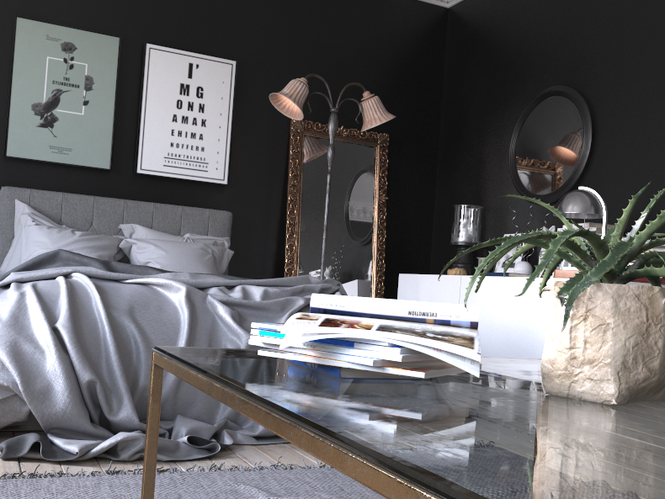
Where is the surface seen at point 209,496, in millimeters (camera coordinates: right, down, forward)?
(-405, 812, 2413)

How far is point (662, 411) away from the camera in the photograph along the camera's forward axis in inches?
45.2

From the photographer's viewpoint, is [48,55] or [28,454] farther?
[48,55]

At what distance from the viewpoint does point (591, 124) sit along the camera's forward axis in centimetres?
545

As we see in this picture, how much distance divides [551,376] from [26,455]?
7.18 feet

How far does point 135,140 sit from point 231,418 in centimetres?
336

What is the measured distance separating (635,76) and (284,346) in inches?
185

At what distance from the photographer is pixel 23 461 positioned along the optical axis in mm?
2713

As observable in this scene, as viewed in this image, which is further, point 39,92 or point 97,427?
point 39,92

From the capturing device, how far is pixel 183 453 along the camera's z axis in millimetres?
2957

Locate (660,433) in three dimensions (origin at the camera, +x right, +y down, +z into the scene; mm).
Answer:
(414, 233, 939)

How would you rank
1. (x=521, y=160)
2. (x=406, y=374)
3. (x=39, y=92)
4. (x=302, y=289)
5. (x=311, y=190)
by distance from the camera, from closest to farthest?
1. (x=406, y=374)
2. (x=302, y=289)
3. (x=39, y=92)
4. (x=521, y=160)
5. (x=311, y=190)

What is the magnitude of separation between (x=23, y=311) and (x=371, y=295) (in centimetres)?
399

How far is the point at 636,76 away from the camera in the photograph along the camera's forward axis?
16.9 feet

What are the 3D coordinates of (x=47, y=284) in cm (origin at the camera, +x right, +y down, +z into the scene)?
(-131, 16, 341)

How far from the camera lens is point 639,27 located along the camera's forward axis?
5.19m

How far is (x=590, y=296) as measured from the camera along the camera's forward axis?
3.93 feet

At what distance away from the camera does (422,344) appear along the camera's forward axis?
1.16 metres

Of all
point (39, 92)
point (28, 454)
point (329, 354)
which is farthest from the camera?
point (39, 92)

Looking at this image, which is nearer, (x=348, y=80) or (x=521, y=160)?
(x=521, y=160)

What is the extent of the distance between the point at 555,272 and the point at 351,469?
4245 mm

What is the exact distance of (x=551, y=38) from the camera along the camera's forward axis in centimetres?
599

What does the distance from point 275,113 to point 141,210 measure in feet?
4.95
